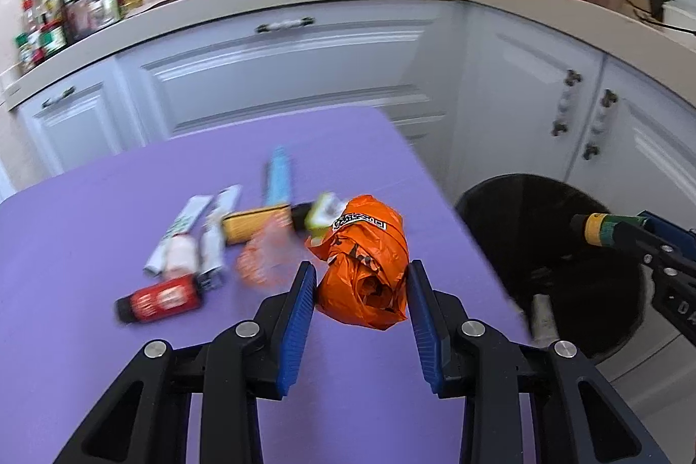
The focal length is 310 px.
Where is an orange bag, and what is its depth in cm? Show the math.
Position in the image: (362, 290)
Edges: (327, 270), (408, 256)
Size in the image = sqrt((408 - 327)^2 + (270 - 256)^2) = 82 px
Physical size: about 3.1 cm
Depth = focal length * physical size / size in the image = 310 * 3.1 / 82 = 11.7 cm
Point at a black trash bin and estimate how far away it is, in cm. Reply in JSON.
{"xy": [517, 216], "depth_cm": 40.1}
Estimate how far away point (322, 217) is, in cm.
20.2
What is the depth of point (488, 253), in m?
0.411
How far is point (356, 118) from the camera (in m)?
0.371
